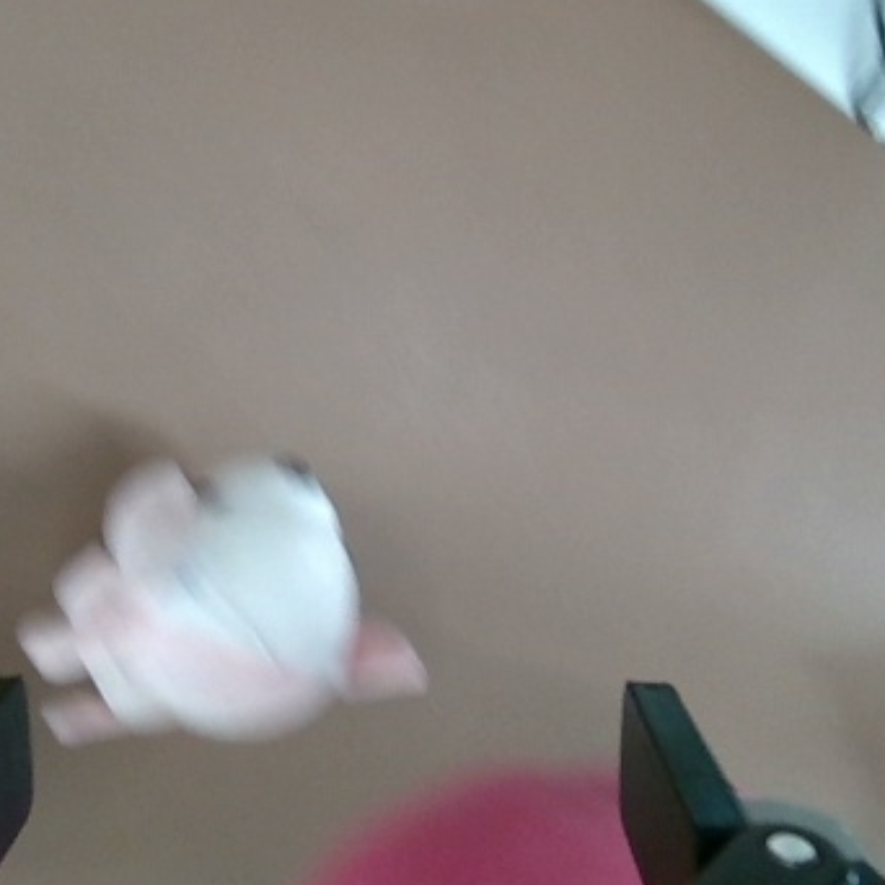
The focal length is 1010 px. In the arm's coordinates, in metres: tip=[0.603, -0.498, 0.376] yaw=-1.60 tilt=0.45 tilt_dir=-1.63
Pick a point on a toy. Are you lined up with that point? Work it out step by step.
Toy: pixel (210, 622)
Spot straight below the gripper: (42, 422)
Offset right in the image ≈ 0.038 m
Offset up in the image ≈ -0.056 m
Image right, in the arm's axes = (cos(yaw), sin(yaw)) = (cos(-1.60), sin(-1.60)) = (-0.029, -1.000)
Image up, in the arm's axes = (-sin(yaw), cos(yaw)) = (1.000, -0.029)
Move = offset right × image right + offset up × image up = 0.038 × (-0.029, -1.000) + (-0.056) × (1.000, -0.029) = (-0.057, -0.036) m
New position = tip + move = (0.603, -0.498) + (-0.057, -0.036) = (0.546, -0.534) m
Distance to move = √((-0.057)² + (-0.036)²) = 0.067 m
Lined up (within 0.02 m)? 0.067 ≥ 0.02, so no
